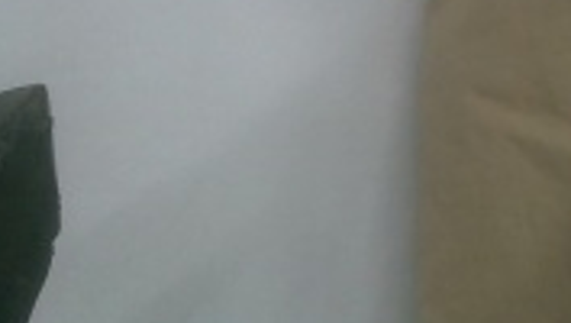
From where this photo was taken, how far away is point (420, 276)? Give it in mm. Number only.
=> 174
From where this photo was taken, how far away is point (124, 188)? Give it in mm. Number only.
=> 172
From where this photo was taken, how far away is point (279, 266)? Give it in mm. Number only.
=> 171
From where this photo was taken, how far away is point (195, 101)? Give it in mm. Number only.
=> 187
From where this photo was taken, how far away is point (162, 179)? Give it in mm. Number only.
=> 175
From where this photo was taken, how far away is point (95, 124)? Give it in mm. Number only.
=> 178
